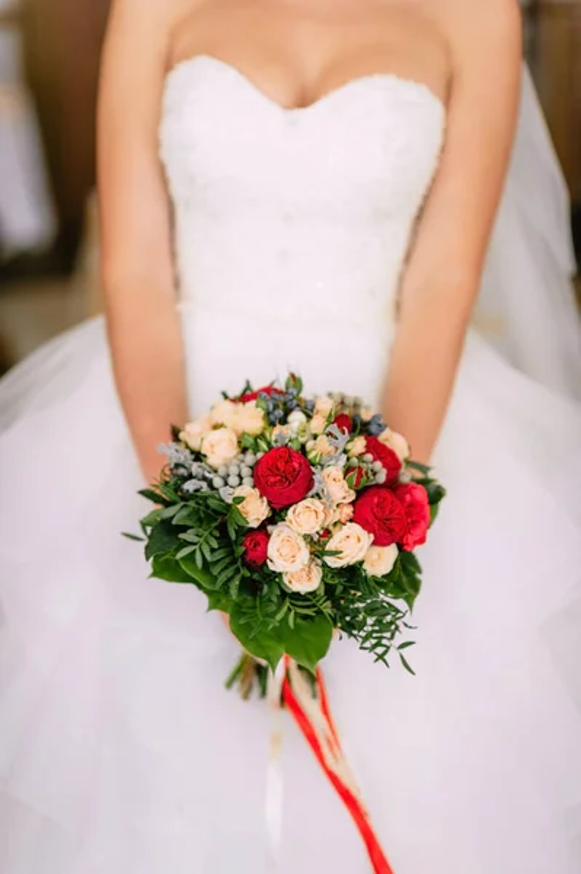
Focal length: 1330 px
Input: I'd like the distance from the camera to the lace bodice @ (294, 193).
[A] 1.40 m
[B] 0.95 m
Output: [A]
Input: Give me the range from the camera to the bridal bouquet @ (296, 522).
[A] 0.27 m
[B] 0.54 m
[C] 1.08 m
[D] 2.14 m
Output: [C]
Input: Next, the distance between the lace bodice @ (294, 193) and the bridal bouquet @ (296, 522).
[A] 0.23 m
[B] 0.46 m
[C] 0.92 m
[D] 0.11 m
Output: [B]
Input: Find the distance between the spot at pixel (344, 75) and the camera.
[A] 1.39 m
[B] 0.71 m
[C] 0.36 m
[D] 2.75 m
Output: [A]
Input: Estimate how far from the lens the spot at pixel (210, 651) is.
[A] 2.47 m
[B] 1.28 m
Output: [B]
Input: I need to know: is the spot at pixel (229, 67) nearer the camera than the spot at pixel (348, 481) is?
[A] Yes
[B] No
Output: [B]
